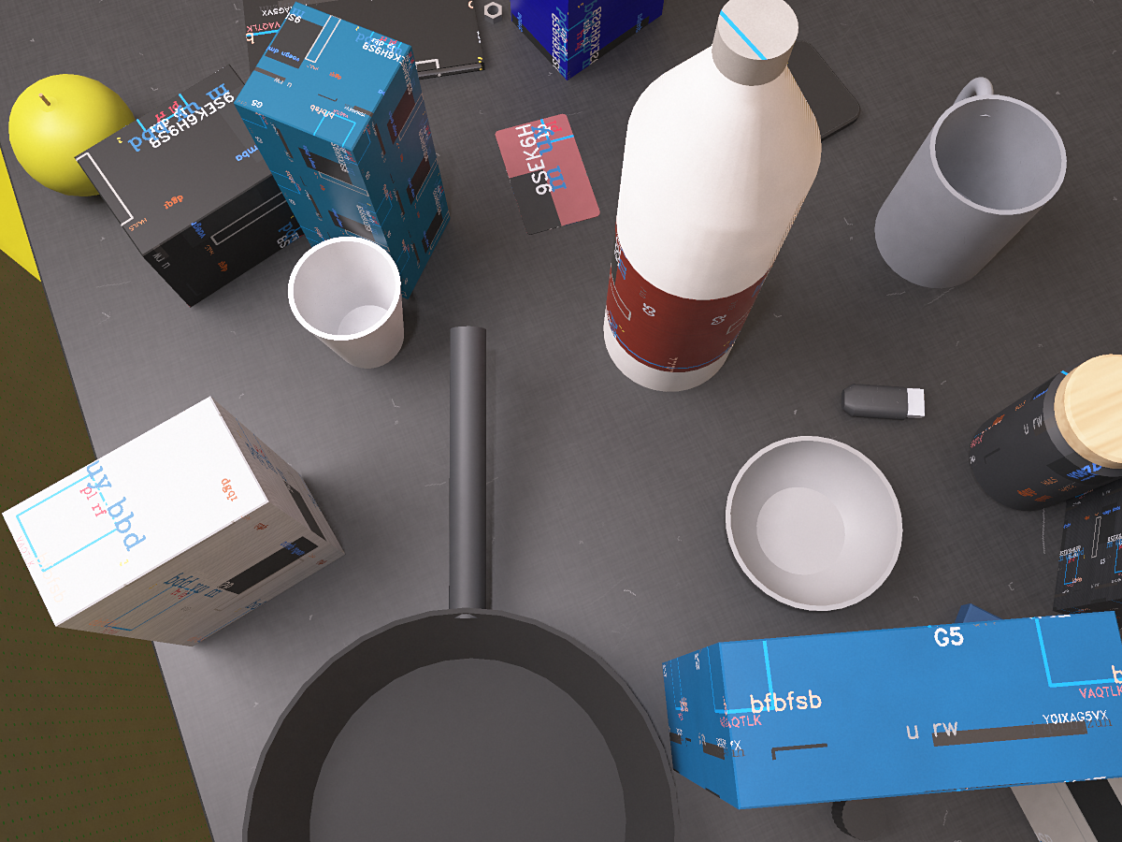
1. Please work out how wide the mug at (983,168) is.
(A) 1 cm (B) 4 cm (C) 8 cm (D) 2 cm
C
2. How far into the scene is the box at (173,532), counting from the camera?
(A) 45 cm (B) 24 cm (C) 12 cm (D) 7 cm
A
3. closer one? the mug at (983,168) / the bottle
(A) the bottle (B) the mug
A
